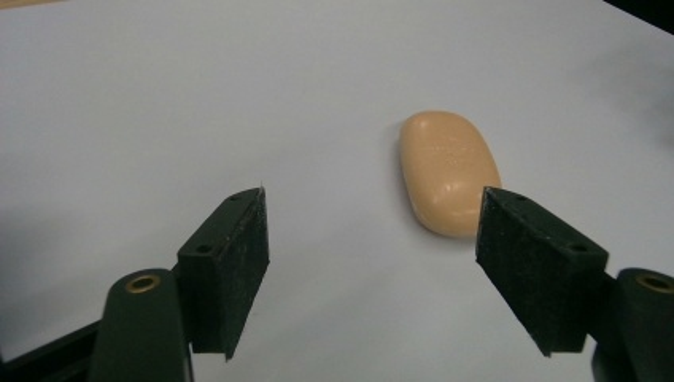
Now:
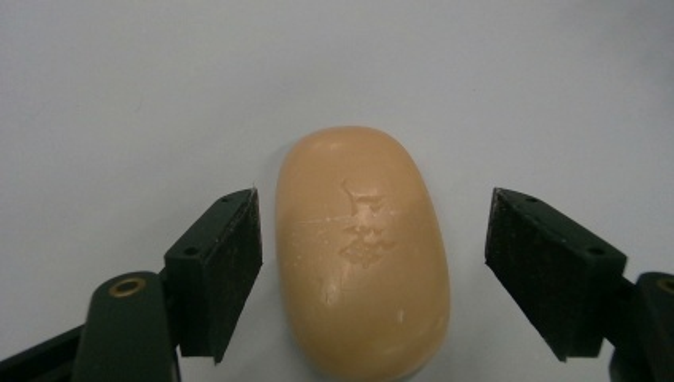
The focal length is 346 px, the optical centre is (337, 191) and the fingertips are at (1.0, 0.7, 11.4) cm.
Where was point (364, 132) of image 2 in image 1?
[452, 115]
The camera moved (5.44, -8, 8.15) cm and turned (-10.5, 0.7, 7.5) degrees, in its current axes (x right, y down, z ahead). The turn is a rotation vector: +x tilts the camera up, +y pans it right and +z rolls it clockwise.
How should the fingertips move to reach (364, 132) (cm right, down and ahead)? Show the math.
In image 1: (452, 115)
Lens distortion: small
Without the rotation = (452, 115) rotated by (10.5, -0.7, -7.5) degrees = (439, 30)
Parallax in y = 30 - 132 = -102 px
Pixels from centre = 30 - 191 = -161 px
Depth = (focal length * move down - pixels from centre * move ahead) / parallax = (346 * (-8) - (-161) * 8.15) / (-102) = (-2768 - (-1312.15)) / (-102) = -1455.85 / (-102) = 14.3 cm
Right of the camera = (x - centre x) * depth / focal length = (364 - 337) * 14.3 / 346 = 1.1 cm
Down from the camera = (y - centre y) * depth / focal length = (132 - 191) * 14.3 / 346 = -2.4 cm
Offset = (right, down, depth) - fingertips = (1.1, -2.4, 14.3) - (1.0, 0.7, 11.4) = (0.1, -3.1, 2.9) cm
Would closing now pinch that exact spot? no
